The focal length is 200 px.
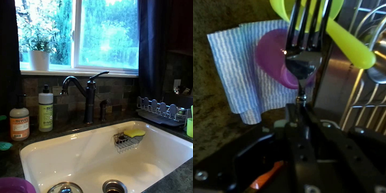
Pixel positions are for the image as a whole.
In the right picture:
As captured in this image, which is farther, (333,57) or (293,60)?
(333,57)

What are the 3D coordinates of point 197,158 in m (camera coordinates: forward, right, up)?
(0.376, -0.186, -0.126)

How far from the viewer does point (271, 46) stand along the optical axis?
0.884 ft

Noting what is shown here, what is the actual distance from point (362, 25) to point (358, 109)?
15.8 centimetres

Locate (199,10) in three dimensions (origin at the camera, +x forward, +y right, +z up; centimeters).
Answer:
(25.5, -12.3, 11.8)

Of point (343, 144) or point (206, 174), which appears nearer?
point (206, 174)

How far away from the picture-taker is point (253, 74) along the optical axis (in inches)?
12.41

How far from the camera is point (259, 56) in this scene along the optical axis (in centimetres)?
29.5

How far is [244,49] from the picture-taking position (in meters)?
0.288

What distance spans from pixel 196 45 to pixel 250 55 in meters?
0.082

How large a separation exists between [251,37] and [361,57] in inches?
6.23

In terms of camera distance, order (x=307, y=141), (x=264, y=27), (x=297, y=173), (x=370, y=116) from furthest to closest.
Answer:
1. (x=370, y=116)
2. (x=264, y=27)
3. (x=307, y=141)
4. (x=297, y=173)

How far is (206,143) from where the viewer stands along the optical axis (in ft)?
1.200

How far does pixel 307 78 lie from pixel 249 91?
0.555 feet

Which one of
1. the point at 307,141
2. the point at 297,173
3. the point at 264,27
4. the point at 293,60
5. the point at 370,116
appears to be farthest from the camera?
the point at 370,116

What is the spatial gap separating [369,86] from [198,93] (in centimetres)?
29.2

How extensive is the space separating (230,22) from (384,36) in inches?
8.73

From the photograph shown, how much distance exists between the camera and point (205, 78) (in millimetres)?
302

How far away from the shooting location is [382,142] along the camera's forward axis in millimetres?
117

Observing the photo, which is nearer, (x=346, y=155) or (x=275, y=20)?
(x=346, y=155)

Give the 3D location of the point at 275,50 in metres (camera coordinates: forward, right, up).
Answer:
(0.258, -0.018, 0.061)

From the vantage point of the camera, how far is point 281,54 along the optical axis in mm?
247

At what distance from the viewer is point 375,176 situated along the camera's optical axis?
8.1cm
